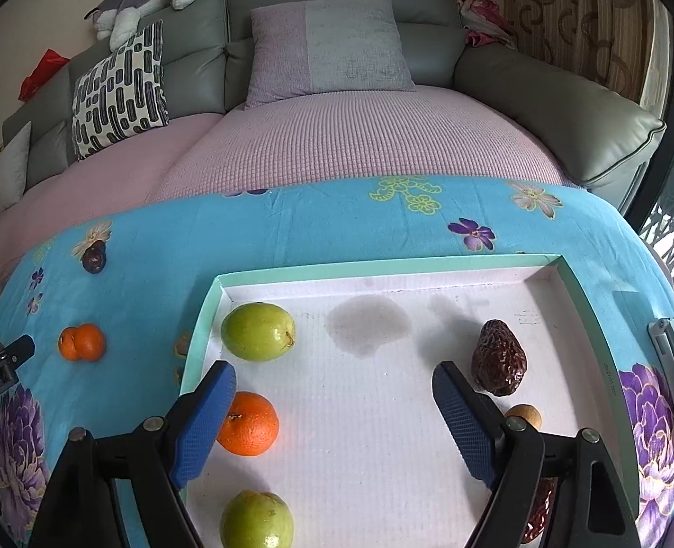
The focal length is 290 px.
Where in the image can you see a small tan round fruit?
(526,416)

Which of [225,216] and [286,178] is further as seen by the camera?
[286,178]

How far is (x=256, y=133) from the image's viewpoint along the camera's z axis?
0.466 m

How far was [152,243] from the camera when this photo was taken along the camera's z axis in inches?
11.49

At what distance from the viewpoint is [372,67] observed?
55.1cm

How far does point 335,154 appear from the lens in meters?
0.389

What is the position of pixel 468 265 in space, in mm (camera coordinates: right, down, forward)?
(101, -7, 209)

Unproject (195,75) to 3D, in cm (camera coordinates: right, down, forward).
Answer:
(-44.4, -63.9, 68.4)

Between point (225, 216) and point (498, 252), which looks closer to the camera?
point (498, 252)

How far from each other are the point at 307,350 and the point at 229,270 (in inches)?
4.49

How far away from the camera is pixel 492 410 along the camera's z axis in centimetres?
7.3

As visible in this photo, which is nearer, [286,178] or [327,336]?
[327,336]

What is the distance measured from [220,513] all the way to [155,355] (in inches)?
5.46

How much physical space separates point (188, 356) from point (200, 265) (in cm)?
12.1

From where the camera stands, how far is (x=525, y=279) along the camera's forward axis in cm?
21.8

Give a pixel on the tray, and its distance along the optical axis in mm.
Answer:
[380, 267], 210 mm

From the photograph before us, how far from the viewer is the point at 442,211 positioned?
0.286m

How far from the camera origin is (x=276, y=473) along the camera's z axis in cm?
14.1

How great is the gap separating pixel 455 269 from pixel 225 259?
0.205m

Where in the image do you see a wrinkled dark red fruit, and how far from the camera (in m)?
(498, 357), 0.147 m
